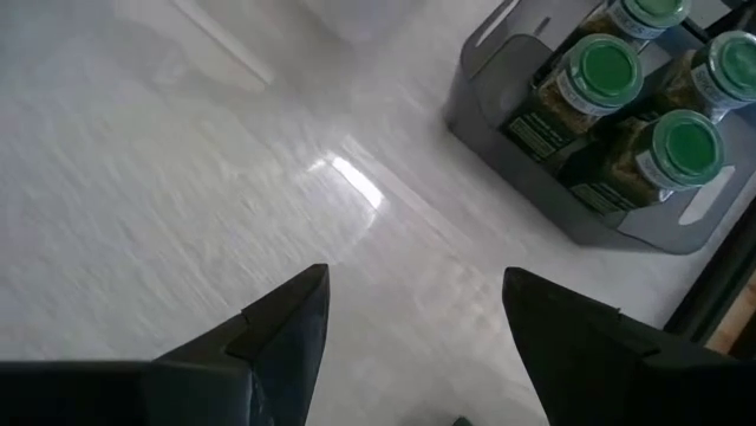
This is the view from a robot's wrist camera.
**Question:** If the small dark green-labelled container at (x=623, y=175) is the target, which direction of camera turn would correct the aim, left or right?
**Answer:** right

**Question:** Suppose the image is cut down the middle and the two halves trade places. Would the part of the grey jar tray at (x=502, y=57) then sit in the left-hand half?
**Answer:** yes

